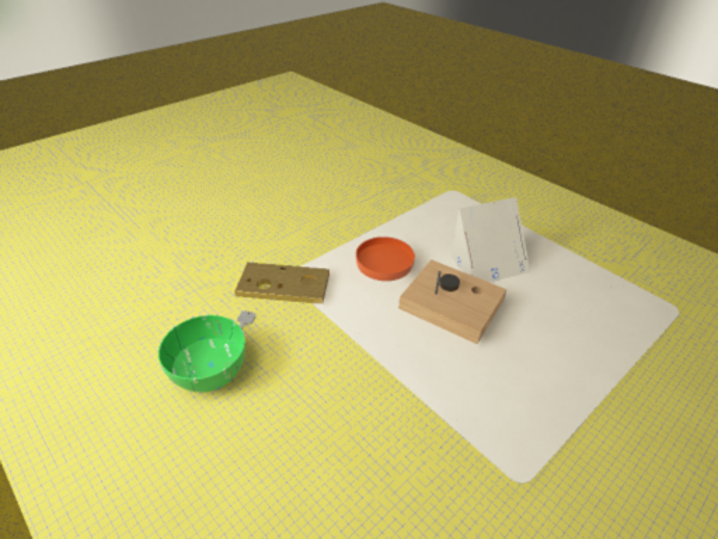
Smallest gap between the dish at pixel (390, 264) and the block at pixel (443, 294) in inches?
1 inch.
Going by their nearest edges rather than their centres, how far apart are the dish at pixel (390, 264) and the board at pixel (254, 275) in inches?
2 inches.
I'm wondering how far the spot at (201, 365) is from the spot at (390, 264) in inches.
13 inches.
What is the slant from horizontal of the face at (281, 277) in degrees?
0°.
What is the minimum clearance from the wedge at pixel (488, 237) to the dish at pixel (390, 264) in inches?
3 inches.
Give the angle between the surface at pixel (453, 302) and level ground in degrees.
0°.
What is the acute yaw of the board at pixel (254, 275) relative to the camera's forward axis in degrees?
85°.
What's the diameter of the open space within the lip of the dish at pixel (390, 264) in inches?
4 inches.
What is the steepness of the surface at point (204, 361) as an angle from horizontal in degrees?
0°.
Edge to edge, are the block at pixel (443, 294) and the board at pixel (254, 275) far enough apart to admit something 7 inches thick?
No.
